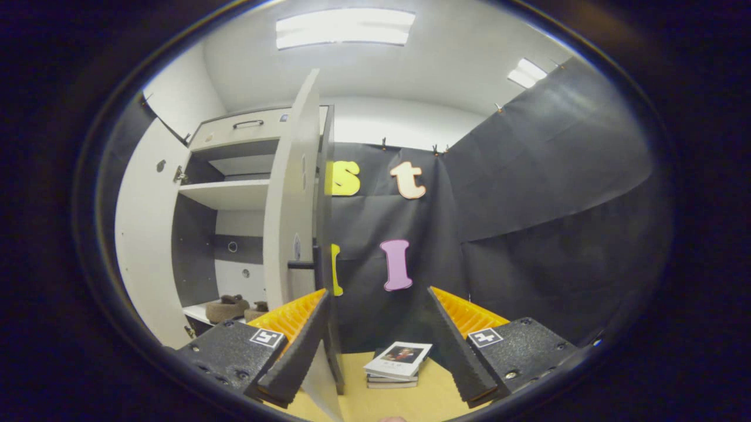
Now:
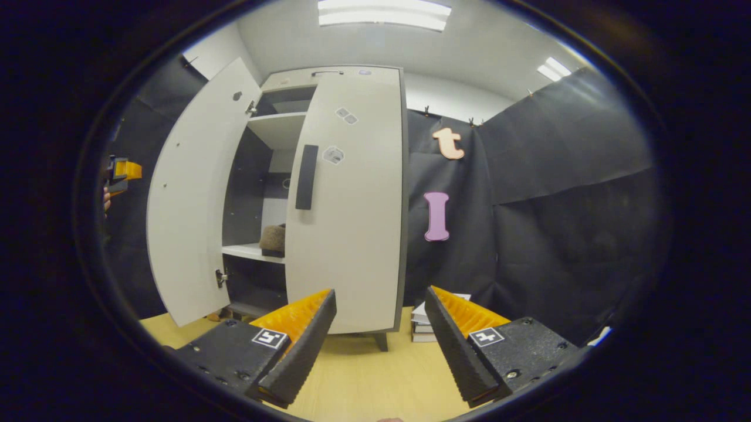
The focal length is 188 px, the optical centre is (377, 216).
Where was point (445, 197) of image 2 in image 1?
[404, 244]
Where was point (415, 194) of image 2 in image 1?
[371, 243]
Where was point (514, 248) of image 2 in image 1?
[487, 289]
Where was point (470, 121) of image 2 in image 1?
[434, 148]
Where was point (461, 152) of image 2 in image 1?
[422, 189]
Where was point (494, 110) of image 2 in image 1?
[461, 132]
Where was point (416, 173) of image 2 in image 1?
[372, 219]
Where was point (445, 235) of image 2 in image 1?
[407, 283]
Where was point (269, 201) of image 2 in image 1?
[219, 262]
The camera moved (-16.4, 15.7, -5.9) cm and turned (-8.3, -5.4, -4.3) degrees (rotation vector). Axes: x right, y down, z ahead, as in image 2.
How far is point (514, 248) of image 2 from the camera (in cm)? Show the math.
Match in image 1: (487, 289)
Lens distortion: too large to triangulate
Depth ≈ 87.0 cm
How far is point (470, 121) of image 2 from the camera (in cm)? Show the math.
Match in image 1: (434, 148)
Lens distortion: too large to triangulate
Depth ≈ 118.3 cm
